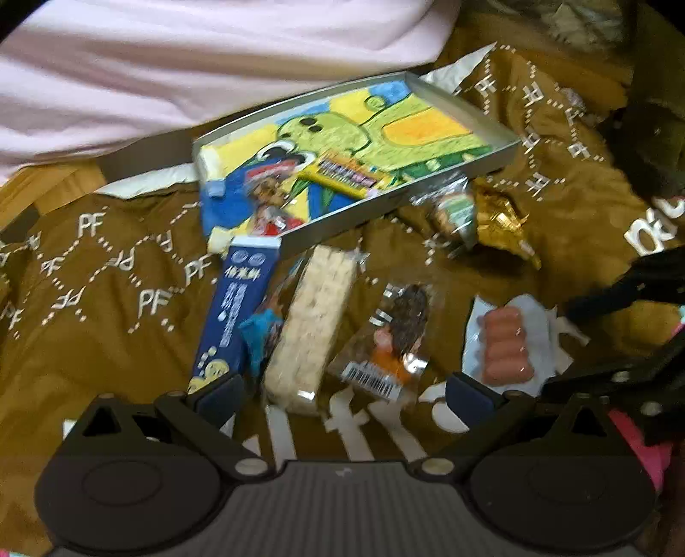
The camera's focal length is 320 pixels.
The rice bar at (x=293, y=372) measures 35 mm across.
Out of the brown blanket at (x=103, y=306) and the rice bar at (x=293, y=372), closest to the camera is the rice bar.
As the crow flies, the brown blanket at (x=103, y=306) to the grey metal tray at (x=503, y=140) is 477 mm.
